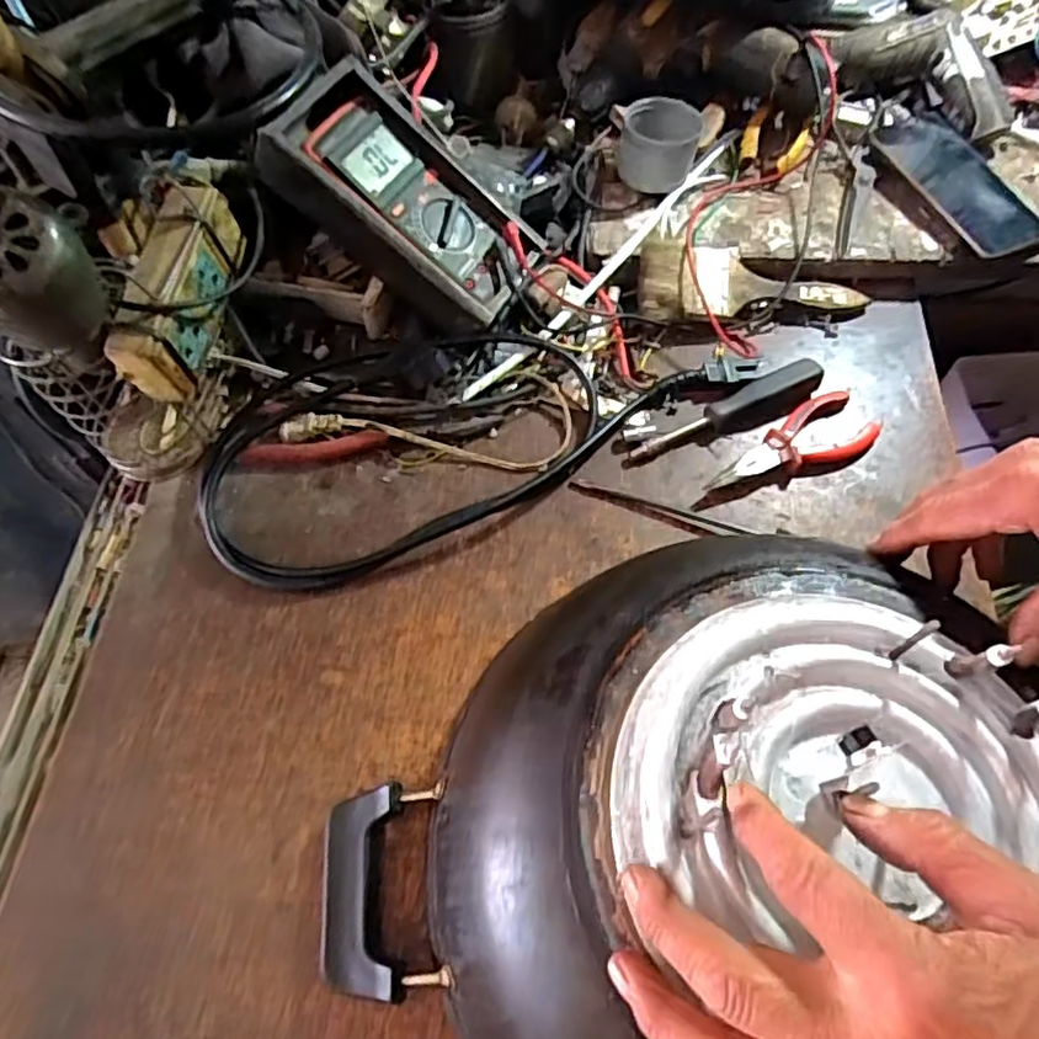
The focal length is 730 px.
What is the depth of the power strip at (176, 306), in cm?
46.6
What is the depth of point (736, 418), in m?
0.549
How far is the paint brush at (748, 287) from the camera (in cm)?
60.6
